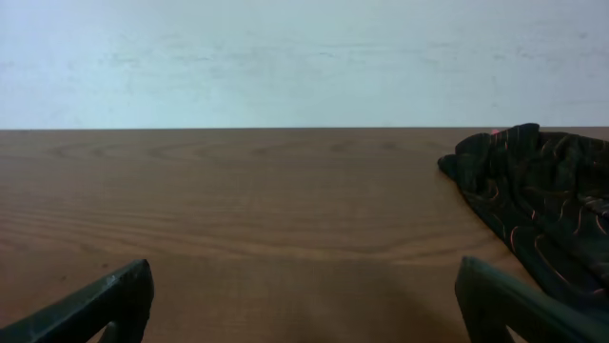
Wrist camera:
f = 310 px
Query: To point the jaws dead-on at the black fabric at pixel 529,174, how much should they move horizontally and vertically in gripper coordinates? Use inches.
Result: right 11.9, down 4.1
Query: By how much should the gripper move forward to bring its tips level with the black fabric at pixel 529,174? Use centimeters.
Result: 30.0
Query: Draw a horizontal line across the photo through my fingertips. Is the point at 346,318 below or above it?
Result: below
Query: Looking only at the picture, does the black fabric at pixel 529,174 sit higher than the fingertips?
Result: yes
